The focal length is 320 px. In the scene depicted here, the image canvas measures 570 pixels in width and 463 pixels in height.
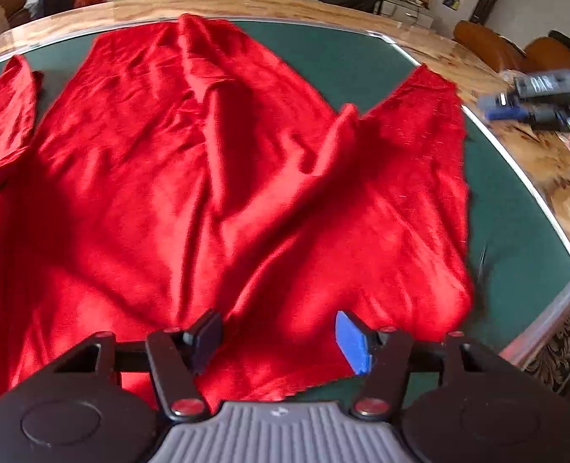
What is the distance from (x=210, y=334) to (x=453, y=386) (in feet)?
0.291

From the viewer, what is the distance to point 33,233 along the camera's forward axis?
161 mm

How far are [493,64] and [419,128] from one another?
5.159ft

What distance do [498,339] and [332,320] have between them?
0.485ft

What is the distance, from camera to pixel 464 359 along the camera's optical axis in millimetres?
78

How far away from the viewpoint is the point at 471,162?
33.2 centimetres

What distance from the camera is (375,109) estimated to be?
0.333 m

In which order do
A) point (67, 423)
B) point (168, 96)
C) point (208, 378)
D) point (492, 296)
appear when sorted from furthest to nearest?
point (168, 96), point (492, 296), point (208, 378), point (67, 423)

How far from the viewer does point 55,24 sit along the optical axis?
0.402 metres

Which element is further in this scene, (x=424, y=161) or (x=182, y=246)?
(x=424, y=161)

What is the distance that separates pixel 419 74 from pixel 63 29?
654 millimetres

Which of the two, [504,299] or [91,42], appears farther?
[91,42]

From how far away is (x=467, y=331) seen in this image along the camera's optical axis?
19.6 centimetres

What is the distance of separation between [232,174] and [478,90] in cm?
65.5

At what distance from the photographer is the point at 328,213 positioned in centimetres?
22.5

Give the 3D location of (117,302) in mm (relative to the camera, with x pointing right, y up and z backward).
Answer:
(-94, -39, -154)

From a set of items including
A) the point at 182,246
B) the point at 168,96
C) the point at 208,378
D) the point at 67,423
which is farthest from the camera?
the point at 168,96

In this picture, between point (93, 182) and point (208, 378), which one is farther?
point (93, 182)

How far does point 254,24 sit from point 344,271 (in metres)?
0.440

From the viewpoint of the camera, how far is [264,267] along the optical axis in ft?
0.611

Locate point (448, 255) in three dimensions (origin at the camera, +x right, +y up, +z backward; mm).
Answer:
(129, -18, -223)

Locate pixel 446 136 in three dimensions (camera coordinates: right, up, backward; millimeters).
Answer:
(202, 120, -344)

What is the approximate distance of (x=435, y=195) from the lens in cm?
26.5
